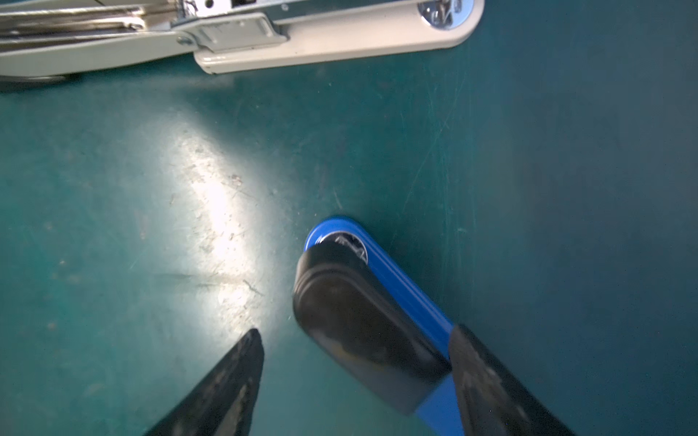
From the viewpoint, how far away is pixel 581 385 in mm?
140

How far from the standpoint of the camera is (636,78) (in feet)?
0.43

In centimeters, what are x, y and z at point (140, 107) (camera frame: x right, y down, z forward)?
(-12.1, -5.0, 13.9)

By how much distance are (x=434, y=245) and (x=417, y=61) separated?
0.10 metres

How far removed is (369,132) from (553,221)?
0.11 meters

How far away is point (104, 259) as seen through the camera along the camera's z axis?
0.474ft

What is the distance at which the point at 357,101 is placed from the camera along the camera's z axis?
0.14 m

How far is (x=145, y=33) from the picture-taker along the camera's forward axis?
4.38 inches

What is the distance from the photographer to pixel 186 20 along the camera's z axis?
4.30 inches

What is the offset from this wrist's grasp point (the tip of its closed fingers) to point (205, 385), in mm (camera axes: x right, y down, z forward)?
(-38, -4, -28)

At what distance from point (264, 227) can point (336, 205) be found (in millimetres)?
44

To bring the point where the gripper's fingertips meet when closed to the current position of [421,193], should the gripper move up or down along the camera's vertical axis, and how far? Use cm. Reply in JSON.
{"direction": "up", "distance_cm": 5.4}

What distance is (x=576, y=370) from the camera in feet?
0.46

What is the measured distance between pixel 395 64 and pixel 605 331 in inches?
7.23

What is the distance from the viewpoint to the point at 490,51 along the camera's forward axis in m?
0.13

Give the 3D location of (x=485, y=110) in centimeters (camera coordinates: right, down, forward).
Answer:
(7.3, -4.6, 13.4)

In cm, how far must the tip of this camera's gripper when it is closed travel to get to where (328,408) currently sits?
8.3

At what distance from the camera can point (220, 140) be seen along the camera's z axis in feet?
0.46

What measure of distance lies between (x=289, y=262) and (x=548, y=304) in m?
0.15

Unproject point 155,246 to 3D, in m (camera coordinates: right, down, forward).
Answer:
(-0.115, 0.025, 0.143)

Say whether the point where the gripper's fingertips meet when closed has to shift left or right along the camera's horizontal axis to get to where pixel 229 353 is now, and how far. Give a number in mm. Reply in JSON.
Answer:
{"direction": "left", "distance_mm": 38}

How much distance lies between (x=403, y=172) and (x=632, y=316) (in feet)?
0.49
